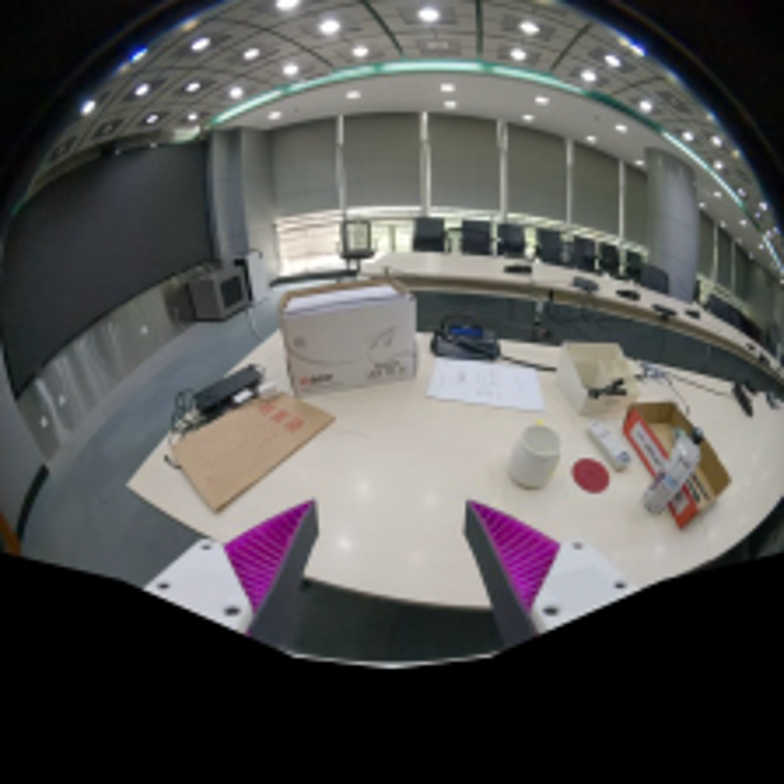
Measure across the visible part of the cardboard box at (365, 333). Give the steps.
True size ≈ 31.4 cm
Endpoints: (283, 345), (415, 326)
Size in pixels = √((415 − 283)² + (345 − 326)²) = 133 px
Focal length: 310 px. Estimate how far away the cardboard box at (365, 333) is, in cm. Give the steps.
Distance = focal length × true size / size in pixels = 310 × 31.4 / 133 = 73.2 cm
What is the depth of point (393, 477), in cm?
54.2
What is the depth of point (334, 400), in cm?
74.6
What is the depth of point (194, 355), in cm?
284.2
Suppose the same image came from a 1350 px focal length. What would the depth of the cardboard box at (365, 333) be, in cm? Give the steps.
Distance = focal length × true size / size in pixels = 1350 × 31.4 / 133 = 318.7 cm
